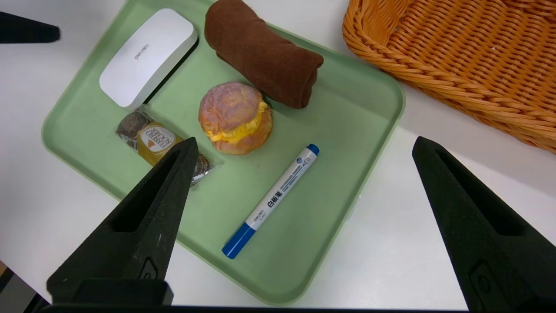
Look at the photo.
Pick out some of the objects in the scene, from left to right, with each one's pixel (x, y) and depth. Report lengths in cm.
- blue whiteboard marker: [283, 186]; 29.0 cm
- brown towel: [286, 72]; 26.8 cm
- green tray: [354, 109]; 31.3 cm
- brown wicker basket: [493, 62]; 28.9 cm

